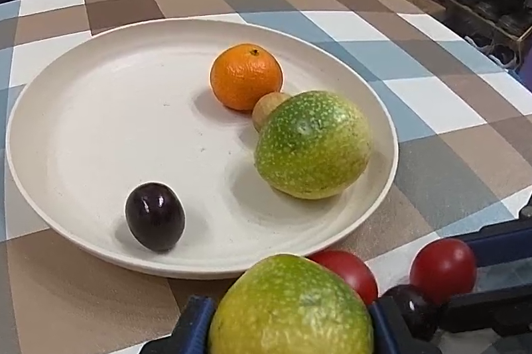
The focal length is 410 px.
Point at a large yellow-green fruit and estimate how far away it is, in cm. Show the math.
Location: (315, 144)
Opposite edges: (298, 198), (331, 92)
Size in pixels = √((331 − 298)² + (198 − 92)²) = 111 px
Physical size ≈ 4.7 cm
Depth = focal length × physical size / size in pixels = 410 × 4.7 / 111 = 17.4 cm
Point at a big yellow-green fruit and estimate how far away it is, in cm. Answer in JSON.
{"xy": [289, 341], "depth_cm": 9.2}
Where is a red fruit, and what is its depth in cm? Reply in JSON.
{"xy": [444, 266], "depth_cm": 15.4}
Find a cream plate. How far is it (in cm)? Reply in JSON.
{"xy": [127, 111], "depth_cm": 21.3}
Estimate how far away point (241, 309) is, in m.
0.10
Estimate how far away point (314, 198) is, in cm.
18.1
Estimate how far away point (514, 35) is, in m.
1.26
